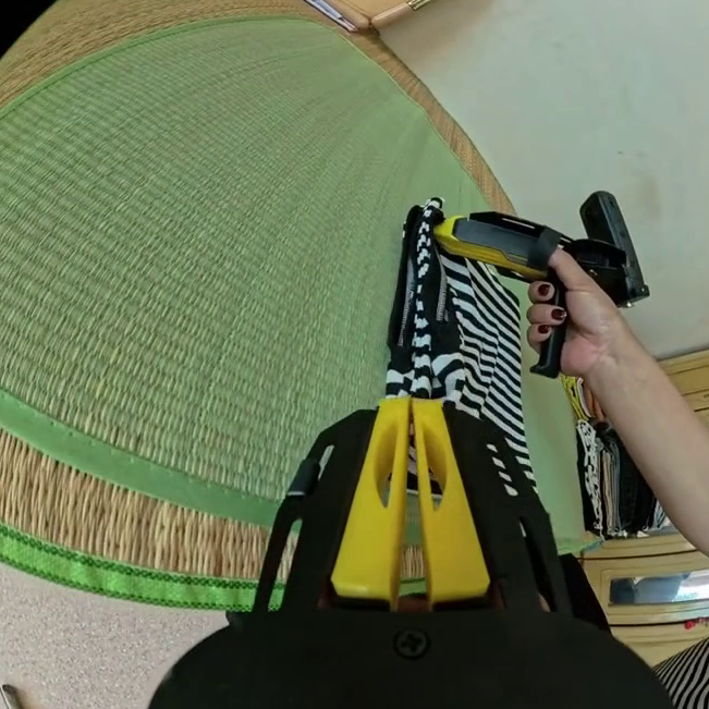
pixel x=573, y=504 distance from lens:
25 in
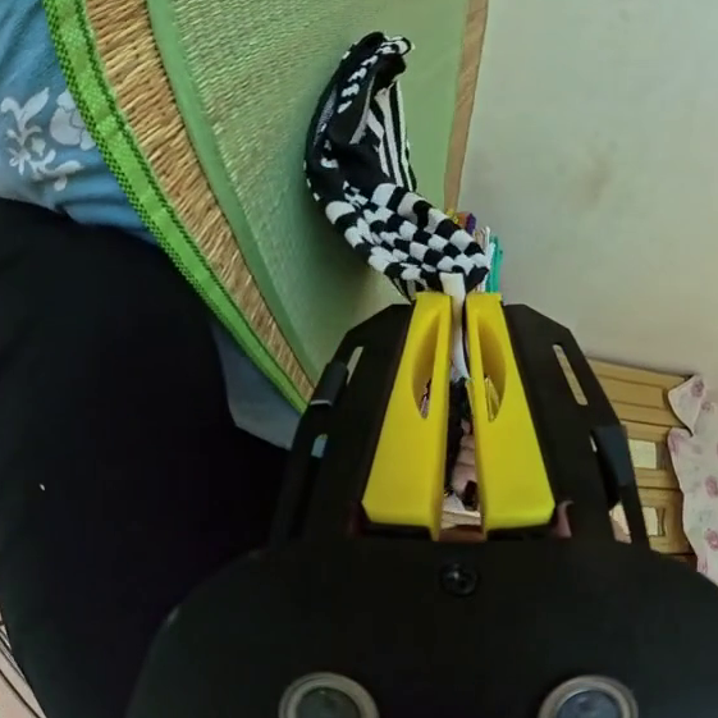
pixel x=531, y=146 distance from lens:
40 in
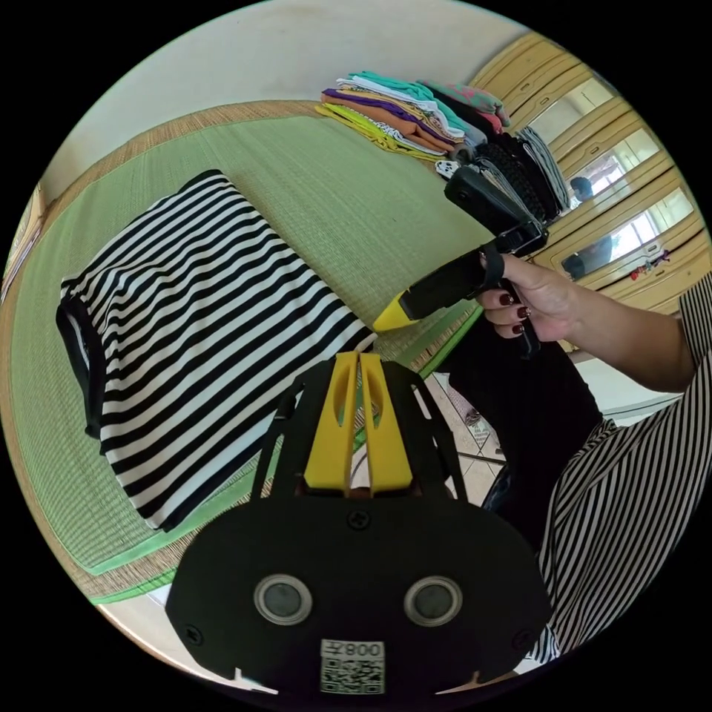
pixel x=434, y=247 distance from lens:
14 in
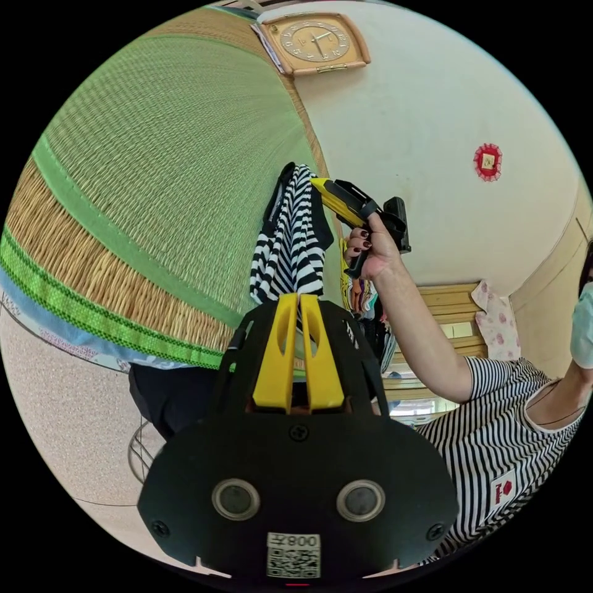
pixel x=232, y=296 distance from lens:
7 in
